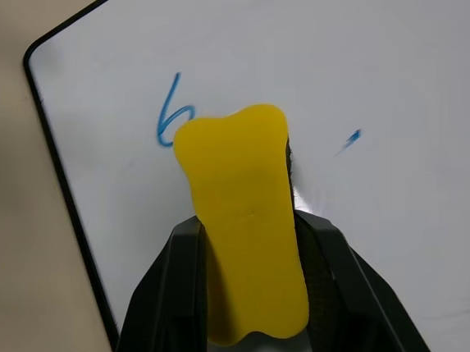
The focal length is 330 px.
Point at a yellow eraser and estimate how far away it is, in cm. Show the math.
Pixel: (231, 156)
Endpoints: (228, 116), (255, 330)
Span in the image = sqrt((255 - 228)**2 + (330 - 116)**2) = 216 px
Real span ~ 6.0 cm
Distance from the camera = focal length * real span / span in the image = 330 * 6.0 / 216 = 9.2 cm
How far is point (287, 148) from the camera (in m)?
0.096
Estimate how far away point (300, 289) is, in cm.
8.2
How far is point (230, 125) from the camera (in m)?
0.095
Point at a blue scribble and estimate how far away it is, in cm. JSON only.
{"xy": [164, 122], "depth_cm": 13.6}
